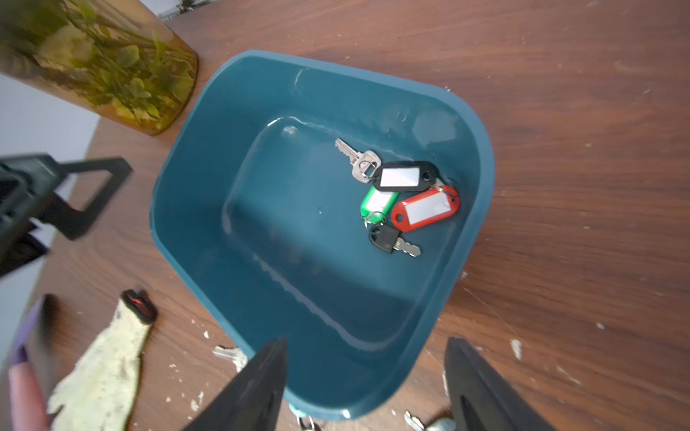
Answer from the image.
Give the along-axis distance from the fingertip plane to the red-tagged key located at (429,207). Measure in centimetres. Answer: Roughly 9.3 cm ahead of the tips.
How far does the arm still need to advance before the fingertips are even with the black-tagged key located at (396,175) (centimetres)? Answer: Close to 11.7 cm.
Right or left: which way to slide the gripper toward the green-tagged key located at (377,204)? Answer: From what I can see, right.
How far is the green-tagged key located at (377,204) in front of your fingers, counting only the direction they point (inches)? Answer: Roughly 4.3 in ahead of the tips.
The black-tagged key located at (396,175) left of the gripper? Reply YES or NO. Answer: NO
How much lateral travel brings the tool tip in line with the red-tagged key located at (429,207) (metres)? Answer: It comes to 0.053 m right.
